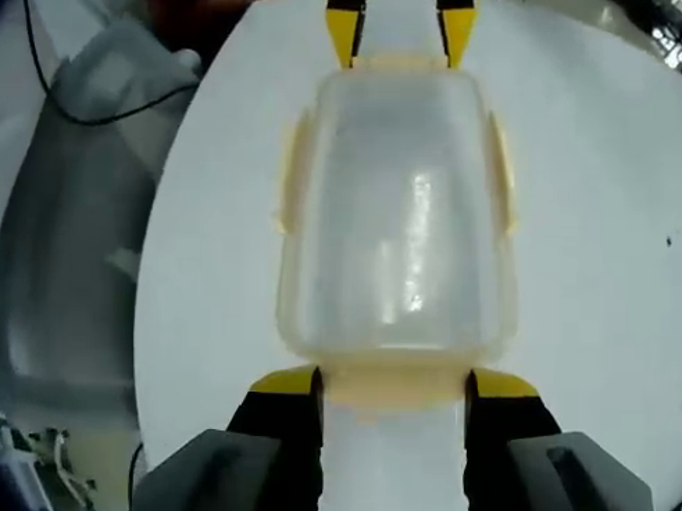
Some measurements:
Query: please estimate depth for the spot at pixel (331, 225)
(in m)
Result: 0.179 m.
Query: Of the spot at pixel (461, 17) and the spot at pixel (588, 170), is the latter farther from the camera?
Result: Yes.
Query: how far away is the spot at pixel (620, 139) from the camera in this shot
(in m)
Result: 0.218 m.
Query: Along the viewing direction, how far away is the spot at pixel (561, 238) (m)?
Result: 0.203 m.
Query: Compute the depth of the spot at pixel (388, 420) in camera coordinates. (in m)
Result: 0.188 m.
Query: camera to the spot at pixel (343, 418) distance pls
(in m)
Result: 0.193 m.
